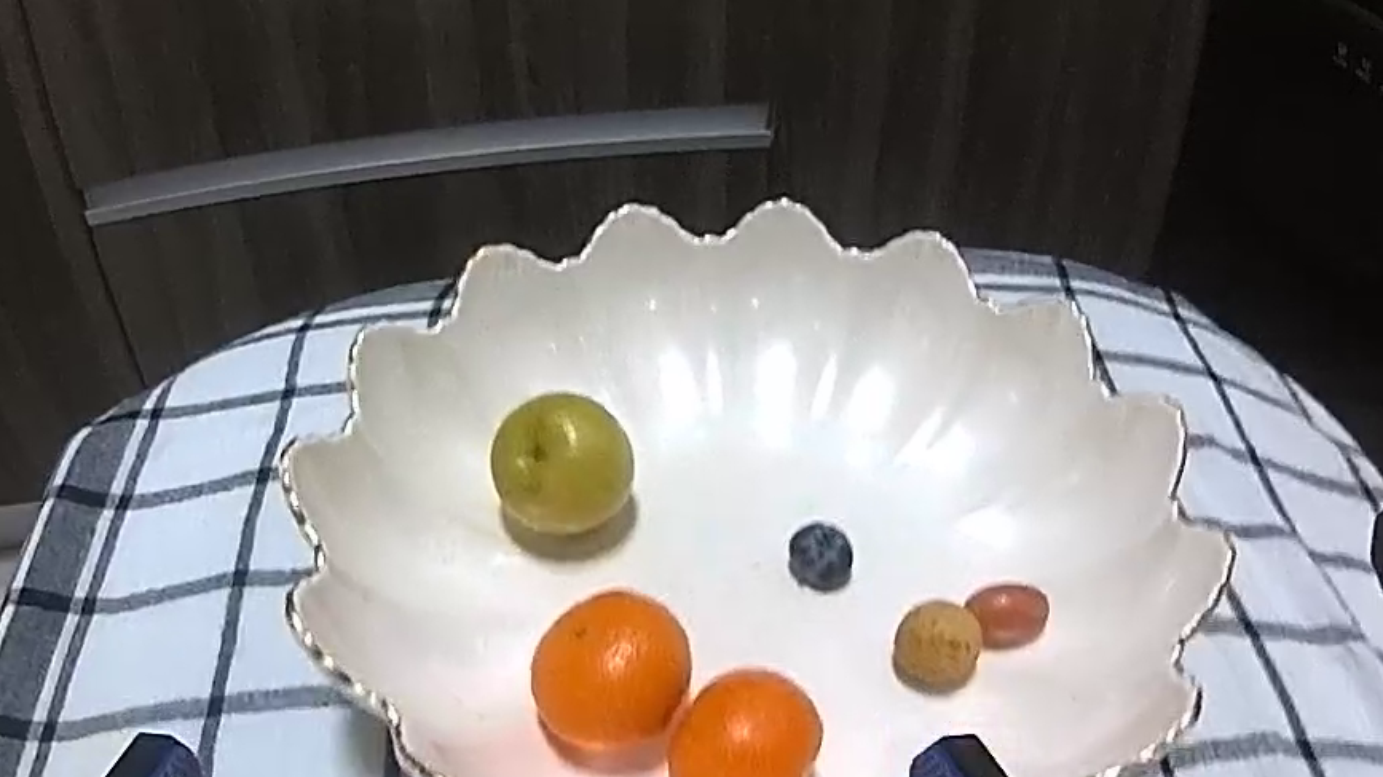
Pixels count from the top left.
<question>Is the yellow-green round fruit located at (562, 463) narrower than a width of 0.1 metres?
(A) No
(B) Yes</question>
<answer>(B) Yes</answer>
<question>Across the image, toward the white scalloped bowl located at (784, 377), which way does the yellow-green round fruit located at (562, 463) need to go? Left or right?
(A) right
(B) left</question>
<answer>(A) right</answer>
